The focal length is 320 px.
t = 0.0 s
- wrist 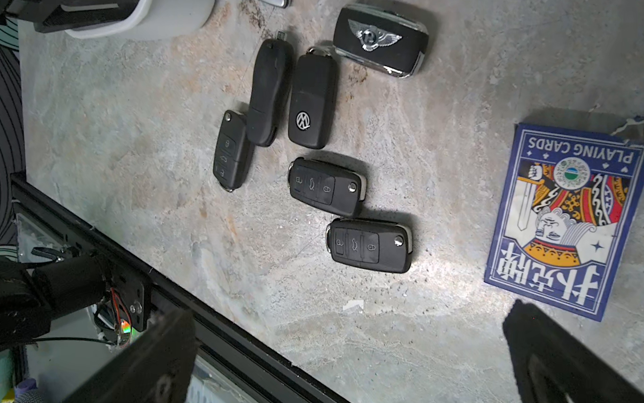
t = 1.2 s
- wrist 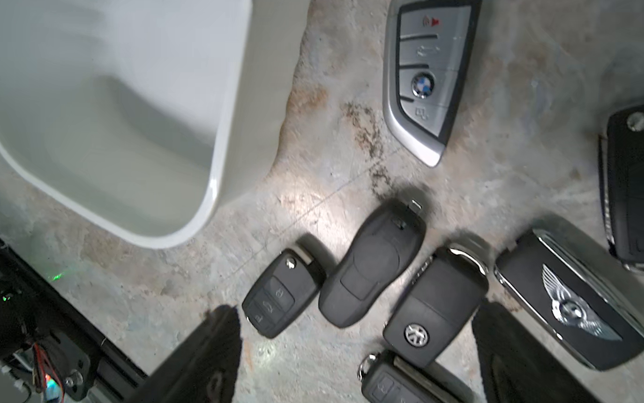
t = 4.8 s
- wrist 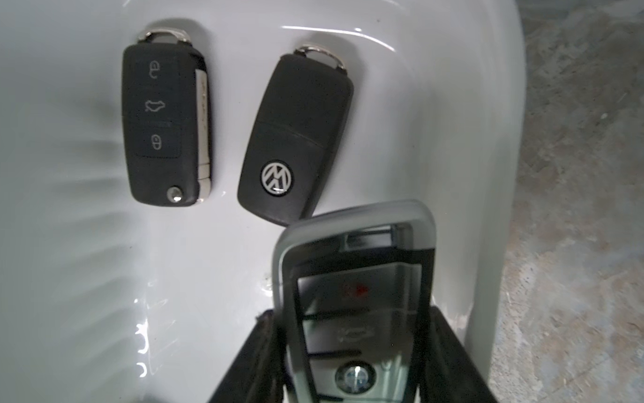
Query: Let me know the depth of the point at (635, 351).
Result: 12.5cm
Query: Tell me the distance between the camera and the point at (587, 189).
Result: 12.2cm
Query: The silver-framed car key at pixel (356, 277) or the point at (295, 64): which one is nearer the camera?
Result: the silver-framed car key at pixel (356, 277)
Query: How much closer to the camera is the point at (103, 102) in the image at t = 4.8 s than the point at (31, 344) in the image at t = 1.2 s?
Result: 16.7cm
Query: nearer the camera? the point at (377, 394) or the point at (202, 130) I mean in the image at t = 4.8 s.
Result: the point at (377, 394)
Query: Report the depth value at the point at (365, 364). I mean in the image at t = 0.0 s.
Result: 25.1cm
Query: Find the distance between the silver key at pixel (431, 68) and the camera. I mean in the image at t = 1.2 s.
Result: 13.8cm
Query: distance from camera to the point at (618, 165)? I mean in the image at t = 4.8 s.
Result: 11.9cm
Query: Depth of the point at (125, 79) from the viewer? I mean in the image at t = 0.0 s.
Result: 38.0cm
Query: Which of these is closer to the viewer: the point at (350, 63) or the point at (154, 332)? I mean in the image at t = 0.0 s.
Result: the point at (154, 332)
